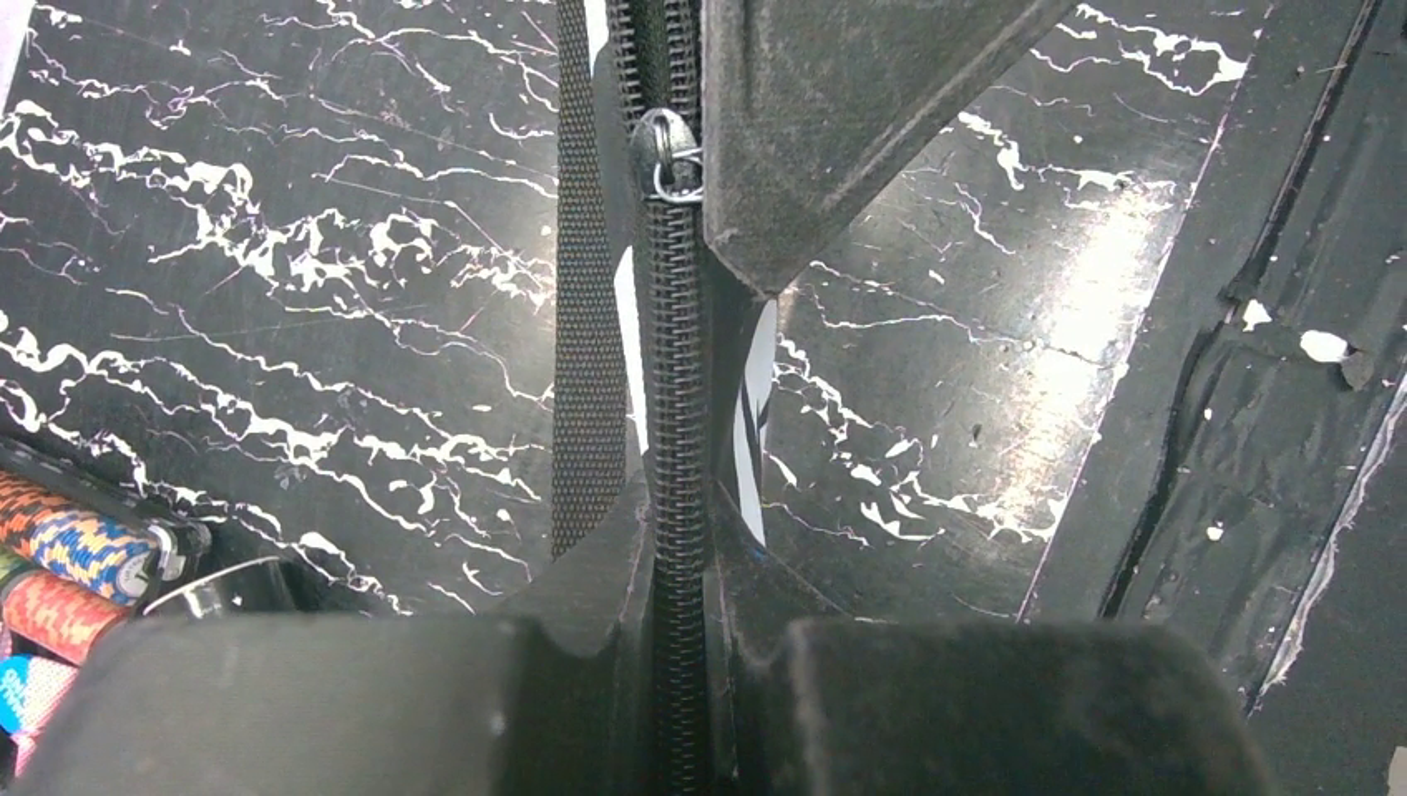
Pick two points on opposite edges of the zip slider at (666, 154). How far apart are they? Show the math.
Physical size ≈ 1.3 cm
Endpoints: (666, 110), (666, 203)
Size in pixels = 203 - 110 = 93 px
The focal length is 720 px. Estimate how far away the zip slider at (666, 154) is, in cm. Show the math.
Depth = focal length · physical size / size in pixels = 720 · 1.3 / 93 = 10.1 cm
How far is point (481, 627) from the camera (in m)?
0.03
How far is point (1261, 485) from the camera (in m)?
0.31
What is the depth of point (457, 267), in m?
0.40
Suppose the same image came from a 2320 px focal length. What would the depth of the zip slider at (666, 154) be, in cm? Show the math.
Depth = focal length · physical size / size in pixels = 2320 · 1.3 / 93 = 32.4 cm
